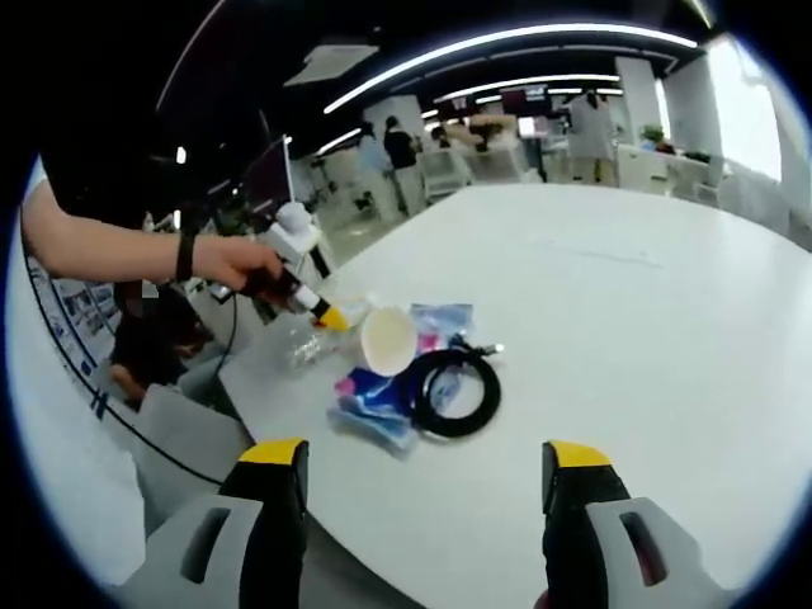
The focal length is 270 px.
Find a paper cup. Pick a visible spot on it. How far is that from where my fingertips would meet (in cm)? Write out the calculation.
Where the fingertips would meet: at (439, 426), depth ≈ 12.8 cm
Paper cup: at (385, 339), depth ≈ 27.2 cm
Forward = object depth − fingertip depth = 27.2 − 12.8 = 14.4 cm
Right of the fingertips ≈ -4.4 cm
Down from the fingertips ≈ -3.3 cm
Total distance = √(forward² + right² + down²) = √(14.4² + (-4.4)² + (-3.3)²) = 15.4 cm
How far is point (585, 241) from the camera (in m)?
0.466
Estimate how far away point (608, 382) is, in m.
0.230
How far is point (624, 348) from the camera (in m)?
0.251
